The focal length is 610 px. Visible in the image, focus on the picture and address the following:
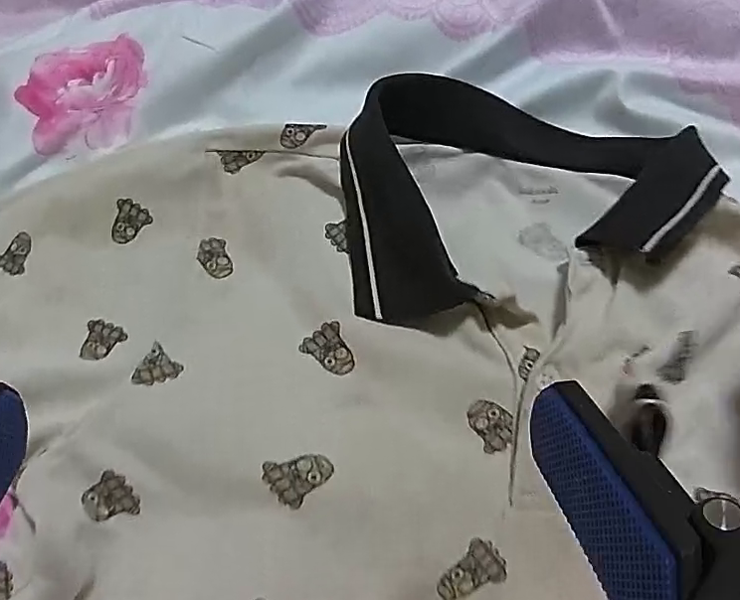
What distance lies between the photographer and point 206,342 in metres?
0.22

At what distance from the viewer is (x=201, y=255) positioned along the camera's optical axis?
24.8cm

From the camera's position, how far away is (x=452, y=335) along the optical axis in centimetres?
23.5

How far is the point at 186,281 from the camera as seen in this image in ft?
0.78

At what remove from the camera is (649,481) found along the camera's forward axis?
0.284ft

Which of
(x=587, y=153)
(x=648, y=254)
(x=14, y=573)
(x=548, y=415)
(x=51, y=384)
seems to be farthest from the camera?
(x=587, y=153)

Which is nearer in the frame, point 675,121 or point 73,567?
point 73,567

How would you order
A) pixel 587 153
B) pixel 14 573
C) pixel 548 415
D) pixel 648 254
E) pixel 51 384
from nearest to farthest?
pixel 548 415, pixel 14 573, pixel 51 384, pixel 648 254, pixel 587 153

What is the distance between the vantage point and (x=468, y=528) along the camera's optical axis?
19.1cm

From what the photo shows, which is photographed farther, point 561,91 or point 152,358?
point 561,91

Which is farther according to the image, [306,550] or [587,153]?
[587,153]

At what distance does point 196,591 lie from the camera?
0.568 feet

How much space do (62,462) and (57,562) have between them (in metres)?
0.04

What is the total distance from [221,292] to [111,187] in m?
0.08

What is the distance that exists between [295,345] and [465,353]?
64 mm

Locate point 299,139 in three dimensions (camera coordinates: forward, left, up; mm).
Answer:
(275, 32, 74)

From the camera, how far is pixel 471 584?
0.18m

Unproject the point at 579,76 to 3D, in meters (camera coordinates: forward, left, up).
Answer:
(0.291, -0.112, 0.111)

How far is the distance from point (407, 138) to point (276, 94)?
77mm

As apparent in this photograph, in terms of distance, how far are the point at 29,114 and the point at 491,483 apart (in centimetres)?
26.2

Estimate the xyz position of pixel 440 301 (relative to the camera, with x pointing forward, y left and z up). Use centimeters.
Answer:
(23.4, -2.7, -0.1)

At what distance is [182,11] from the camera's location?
0.29 meters

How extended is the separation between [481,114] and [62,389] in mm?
210
